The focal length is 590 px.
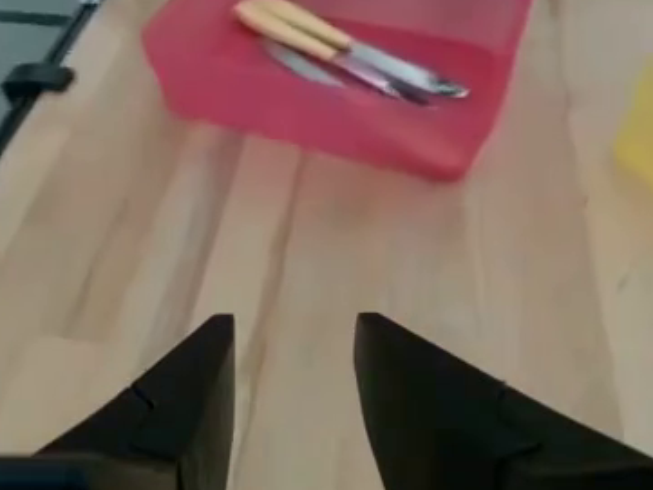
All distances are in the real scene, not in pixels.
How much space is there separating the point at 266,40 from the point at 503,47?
0.626ft

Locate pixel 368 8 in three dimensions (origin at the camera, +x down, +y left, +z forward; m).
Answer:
(-0.203, -0.033, 0.506)

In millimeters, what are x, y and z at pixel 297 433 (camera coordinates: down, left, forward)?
(98, 16, 306)

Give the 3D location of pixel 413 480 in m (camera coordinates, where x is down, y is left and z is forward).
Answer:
(0.032, -0.011, 0.082)

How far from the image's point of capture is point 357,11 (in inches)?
20.15

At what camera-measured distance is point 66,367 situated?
315 millimetres

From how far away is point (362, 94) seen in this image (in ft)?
1.222

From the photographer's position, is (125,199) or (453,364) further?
(125,199)

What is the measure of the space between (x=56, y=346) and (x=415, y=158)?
0.258m

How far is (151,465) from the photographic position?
5.2 centimetres

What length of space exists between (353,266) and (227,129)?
0.501 ft

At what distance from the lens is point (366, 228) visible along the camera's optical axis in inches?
15.31

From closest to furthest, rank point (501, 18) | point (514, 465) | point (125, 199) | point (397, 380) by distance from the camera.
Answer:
point (514, 465) → point (397, 380) → point (125, 199) → point (501, 18)

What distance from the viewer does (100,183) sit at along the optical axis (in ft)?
1.310

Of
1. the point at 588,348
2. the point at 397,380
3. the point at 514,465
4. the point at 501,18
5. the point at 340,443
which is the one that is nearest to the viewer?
the point at 514,465

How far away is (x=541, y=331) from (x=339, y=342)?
0.114m

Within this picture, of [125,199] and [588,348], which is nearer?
[588,348]

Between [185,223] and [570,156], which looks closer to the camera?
[185,223]

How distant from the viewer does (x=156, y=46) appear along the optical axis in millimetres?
407

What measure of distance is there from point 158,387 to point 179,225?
0.320m

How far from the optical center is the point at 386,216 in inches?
15.60

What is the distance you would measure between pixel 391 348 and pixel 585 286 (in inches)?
12.41

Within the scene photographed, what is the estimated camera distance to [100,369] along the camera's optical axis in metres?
0.316
